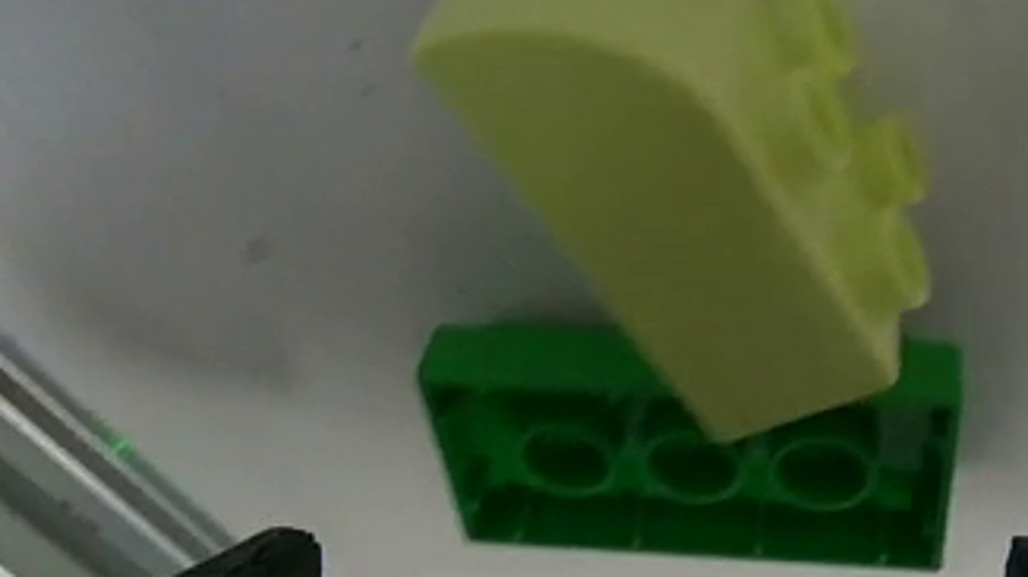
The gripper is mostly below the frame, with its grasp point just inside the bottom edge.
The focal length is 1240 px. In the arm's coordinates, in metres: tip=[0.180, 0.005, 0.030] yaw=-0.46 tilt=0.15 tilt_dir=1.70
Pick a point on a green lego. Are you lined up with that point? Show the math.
Green lego: at (566, 439)
Spot straight below the gripper: (664, 493)
Offset right in the picture ~ -0.013 m
Offset up in the picture ~ 0.005 m
Picture right, in the arm's axes = (cos(yaw), sin(yaw)) = (cos(-0.46), sin(-0.46)) = (0.896, -0.444)
Picture up, in the arm's axes = (-sin(yaw), cos(yaw)) = (0.444, 0.896)
Move = offset right * picture right + offset up * picture up = -0.013 * (0.896, -0.444) + 0.005 * (0.444, 0.896) = (-0.009, 0.010) m
Goal = tip + move = (0.180, 0.005) + (-0.009, 0.010) = (0.171, 0.015) m
Distance to move = sqrt((-0.009)**2 + 0.010**2) = 0.013 m
Lined up (within 0.02 m)? 0.013 < 0.02, so yes
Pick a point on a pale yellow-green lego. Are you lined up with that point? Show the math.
Pale yellow-green lego: at (619, 39)
Spot straight below the gripper: (664, 493)
Offset right in the picture ~ 0.001 m
Offset up in the picture ~ 0.072 m
Picture right, in the arm's axes = (cos(yaw), sin(yaw)) = (cos(-0.46), sin(-0.46)) = (0.896, -0.444)
Picture up, in the arm's axes = (-sin(yaw), cos(yaw)) = (0.444, 0.896)
Move = offset right * picture right + offset up * picture up = 0.001 * (0.896, -0.444) + 0.072 * (0.444, 0.896) = (0.033, 0.064) m
Goal = tip + move = (0.180, 0.005) + (0.033, 0.064) = (0.213, 0.069) m
Distance to move = sqrt(0.033**2 + 0.064**2) = 0.072 m
Lined up (within 0.02 m)? 0.072 >= 0.02, so no
